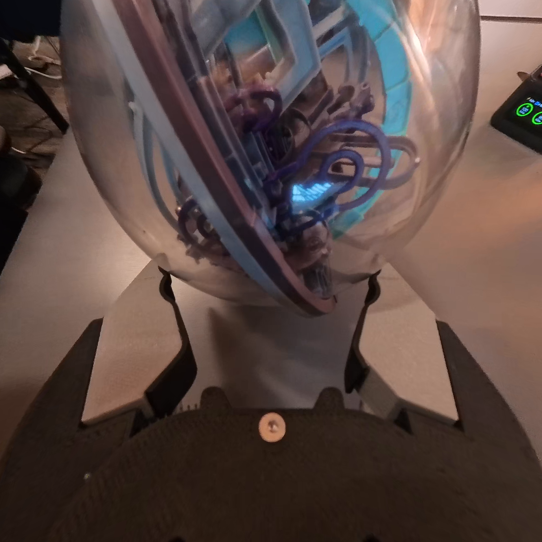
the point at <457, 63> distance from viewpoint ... 0.067m.
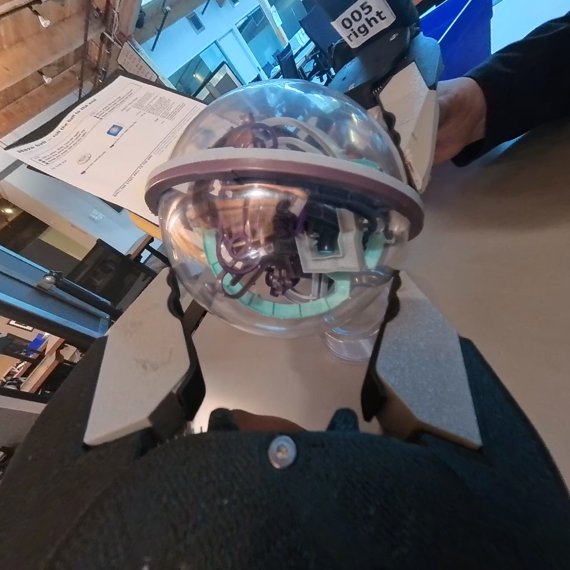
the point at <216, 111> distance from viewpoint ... 0.110m.
